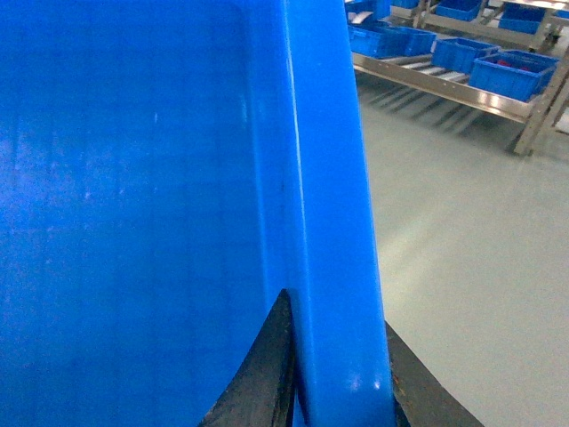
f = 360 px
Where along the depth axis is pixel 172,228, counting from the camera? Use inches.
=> 8.7 inches
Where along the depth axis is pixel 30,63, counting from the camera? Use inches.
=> 9.1 inches
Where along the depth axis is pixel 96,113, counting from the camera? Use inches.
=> 9.1 inches
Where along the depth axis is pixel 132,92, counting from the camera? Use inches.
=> 9.2 inches
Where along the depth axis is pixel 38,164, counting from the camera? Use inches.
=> 8.7 inches
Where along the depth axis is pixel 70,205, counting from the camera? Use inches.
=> 8.5 inches
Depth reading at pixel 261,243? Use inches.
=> 8.7 inches
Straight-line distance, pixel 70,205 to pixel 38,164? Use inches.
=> 1.4 inches
